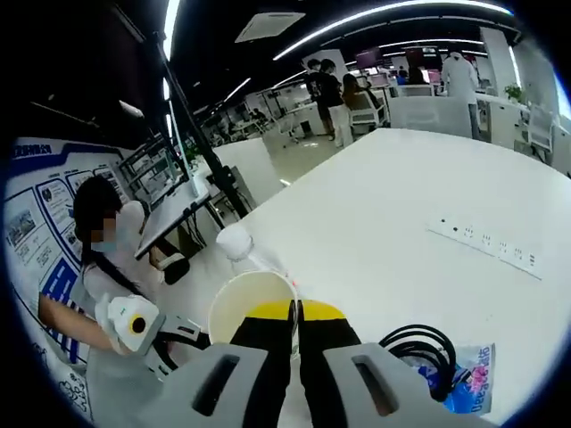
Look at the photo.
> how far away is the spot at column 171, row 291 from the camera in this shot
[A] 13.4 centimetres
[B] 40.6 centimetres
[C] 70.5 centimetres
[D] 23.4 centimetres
B
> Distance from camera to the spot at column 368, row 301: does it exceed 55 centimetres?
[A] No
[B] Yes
A
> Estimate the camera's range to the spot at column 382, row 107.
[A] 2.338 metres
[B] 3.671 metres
A
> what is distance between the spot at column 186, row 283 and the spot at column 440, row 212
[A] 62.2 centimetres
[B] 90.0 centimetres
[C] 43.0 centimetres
A
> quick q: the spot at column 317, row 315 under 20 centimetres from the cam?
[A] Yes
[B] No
A
